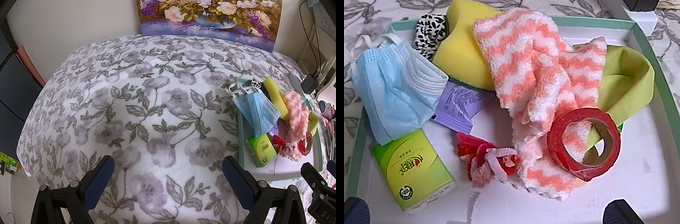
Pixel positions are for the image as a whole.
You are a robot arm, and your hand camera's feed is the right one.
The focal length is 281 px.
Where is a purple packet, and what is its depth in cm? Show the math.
Pixel: (456, 107)
Edge pixels: (449, 128), (467, 88)
Apparent span = √((467 − 449)² + (128 − 88)²) = 44 px
True span ≈ 3.8 cm
Depth = focal length × true span / apparent span = 281 × 3.8 / 44 = 24.3 cm
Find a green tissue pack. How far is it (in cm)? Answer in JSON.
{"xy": [413, 168], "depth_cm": 21.3}
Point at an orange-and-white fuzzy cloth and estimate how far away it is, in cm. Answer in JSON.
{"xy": [534, 75], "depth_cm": 21.0}
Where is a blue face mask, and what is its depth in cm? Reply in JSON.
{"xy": [394, 88], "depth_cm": 22.0}
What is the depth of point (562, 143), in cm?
19.3
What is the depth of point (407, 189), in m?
0.205
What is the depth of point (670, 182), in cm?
21.7
